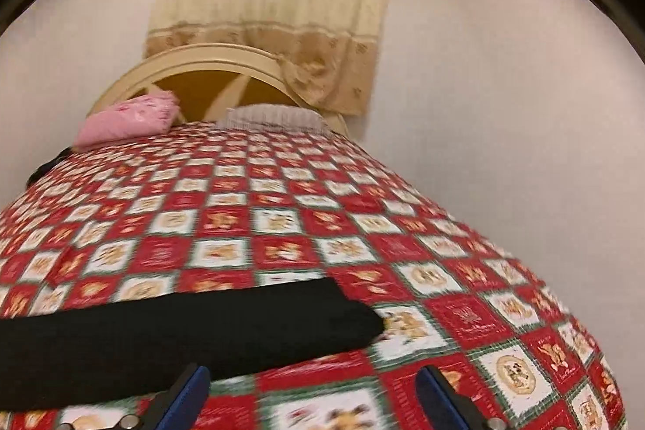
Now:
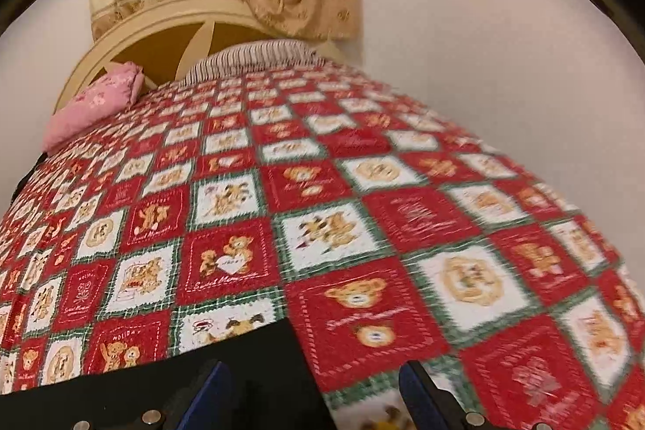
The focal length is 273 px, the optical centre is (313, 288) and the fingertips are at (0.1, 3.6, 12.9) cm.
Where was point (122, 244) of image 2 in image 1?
[198, 231]
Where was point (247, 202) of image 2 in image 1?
[293, 226]
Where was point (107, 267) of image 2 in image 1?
[185, 242]
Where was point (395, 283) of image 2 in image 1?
[385, 274]
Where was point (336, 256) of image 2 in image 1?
[352, 260]
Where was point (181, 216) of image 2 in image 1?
[246, 224]
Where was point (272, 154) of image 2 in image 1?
[305, 201]
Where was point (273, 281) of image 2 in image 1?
[317, 265]
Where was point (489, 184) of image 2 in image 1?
[447, 237]
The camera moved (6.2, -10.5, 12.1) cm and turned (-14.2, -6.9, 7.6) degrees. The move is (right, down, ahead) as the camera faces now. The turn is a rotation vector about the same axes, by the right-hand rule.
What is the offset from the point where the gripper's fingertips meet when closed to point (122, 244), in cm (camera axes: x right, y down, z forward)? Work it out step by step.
In image 1: (198, 231)
Lens distortion: too large to triangulate
Depth by eye ≈ 23.4 cm
Right of the camera ≈ -20.3 cm
Down from the camera ≈ -4.7 cm
Offset = (right, down, depth) - fingertips = (-20.3, -4.7, 23.4) - (0.1, 3.6, 12.9) = (-20.4, -8.3, 10.5) cm
Between the fingers? no
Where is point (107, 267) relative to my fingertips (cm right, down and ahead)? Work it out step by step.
In image 1: (185, 242)
Lens distortion: too large to triangulate
Depth by eye ≈ 21.5 cm
Right of the camera ≈ -20.6 cm
Down from the camera ≈ -2.1 cm
Offset = (right, down, depth) - fingertips = (-20.6, -2.1, 21.5) - (0.1, 3.6, 12.9) = (-20.7, -5.7, 8.6) cm
Between the fingers? no
